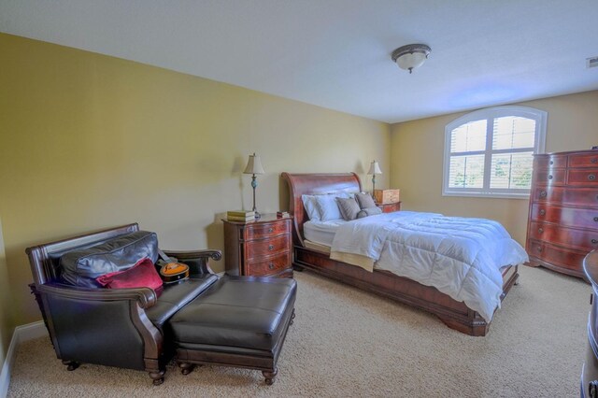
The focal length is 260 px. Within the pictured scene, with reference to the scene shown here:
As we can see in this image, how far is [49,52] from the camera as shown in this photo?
2.20m

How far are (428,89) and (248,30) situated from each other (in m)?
2.53

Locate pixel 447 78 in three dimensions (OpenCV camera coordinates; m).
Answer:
(1.72, -1.41, 3.08)

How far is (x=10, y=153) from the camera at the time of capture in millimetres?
2080

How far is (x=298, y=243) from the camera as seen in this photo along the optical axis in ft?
12.5

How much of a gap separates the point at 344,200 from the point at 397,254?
1388mm

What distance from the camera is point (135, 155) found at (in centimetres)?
264

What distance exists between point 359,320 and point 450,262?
3.18 ft

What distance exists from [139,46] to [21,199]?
1.59 meters

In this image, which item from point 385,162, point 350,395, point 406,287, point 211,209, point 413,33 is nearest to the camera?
point 350,395

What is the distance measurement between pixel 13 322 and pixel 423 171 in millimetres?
5966

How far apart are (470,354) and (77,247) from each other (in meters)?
3.09

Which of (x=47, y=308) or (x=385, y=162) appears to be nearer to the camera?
(x=47, y=308)

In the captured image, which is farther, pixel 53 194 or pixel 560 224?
pixel 560 224

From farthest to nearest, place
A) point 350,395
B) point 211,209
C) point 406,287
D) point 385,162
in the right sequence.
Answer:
point 385,162 > point 211,209 > point 406,287 > point 350,395

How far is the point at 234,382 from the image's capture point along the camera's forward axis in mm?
1727

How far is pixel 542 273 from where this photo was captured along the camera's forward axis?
3.56 meters

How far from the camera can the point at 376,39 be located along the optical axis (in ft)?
7.25

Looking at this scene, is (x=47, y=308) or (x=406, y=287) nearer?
(x=47, y=308)

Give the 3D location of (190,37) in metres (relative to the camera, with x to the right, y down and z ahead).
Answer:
(-0.90, -1.33, 2.18)

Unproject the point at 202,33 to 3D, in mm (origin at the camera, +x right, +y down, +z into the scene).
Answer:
(-768, -1318, 2104)

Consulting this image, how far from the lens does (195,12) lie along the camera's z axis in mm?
1846

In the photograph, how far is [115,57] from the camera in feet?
8.16
